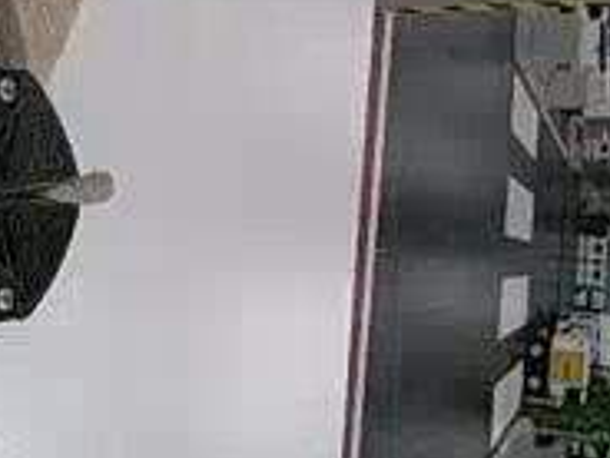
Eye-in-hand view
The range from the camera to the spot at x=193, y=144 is 0.35 metres.
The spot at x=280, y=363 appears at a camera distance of 0.45 metres.
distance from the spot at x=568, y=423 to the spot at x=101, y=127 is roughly 8.68 metres
